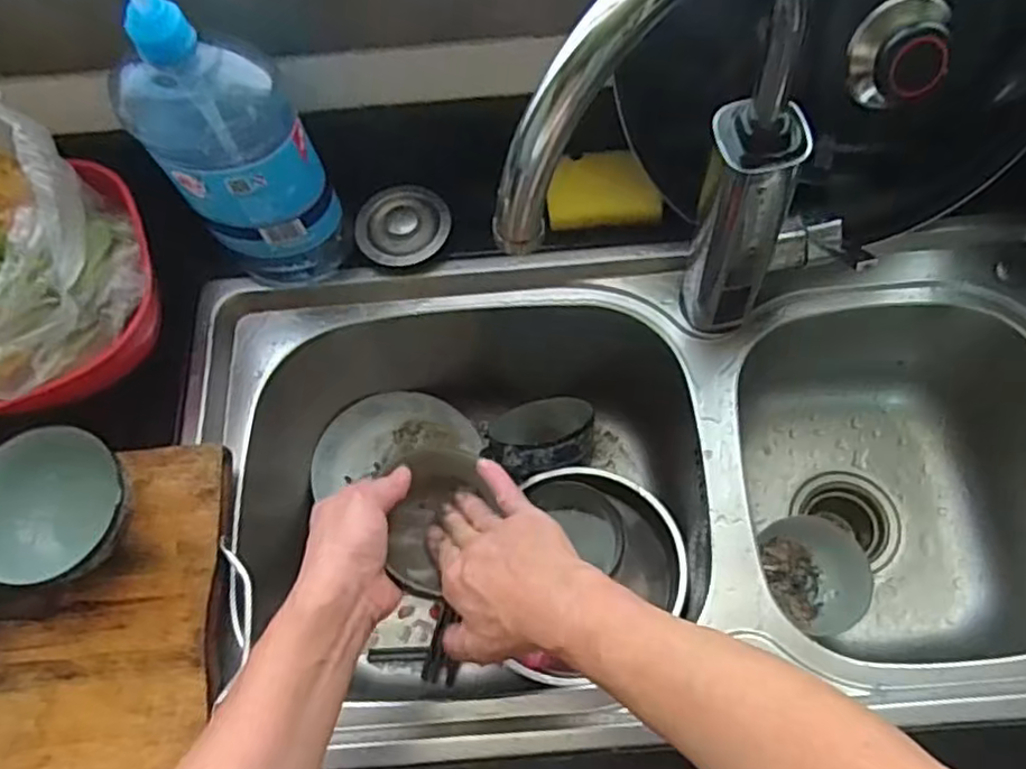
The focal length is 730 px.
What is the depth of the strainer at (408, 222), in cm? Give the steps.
Edge pixels: (354, 227), (451, 227)
Actual span ≈ 8.8 cm
Span in the image = 451 - 354 = 97 px
Distance from the camera = focal length * actual span / span in the image = 730 * 8.8 / 97 = 66.2 cm
